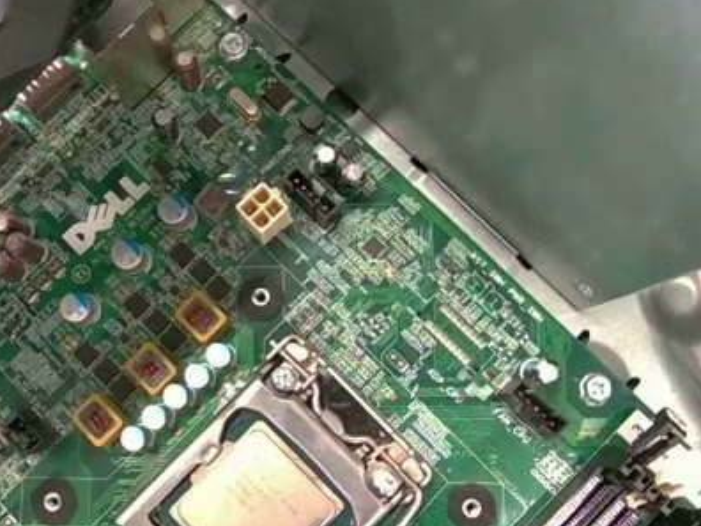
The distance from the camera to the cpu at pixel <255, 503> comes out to 6.6 inches.
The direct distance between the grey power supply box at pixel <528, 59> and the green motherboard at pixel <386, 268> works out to 2.9 inches.
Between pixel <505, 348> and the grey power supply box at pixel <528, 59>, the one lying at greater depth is pixel <505, 348>.
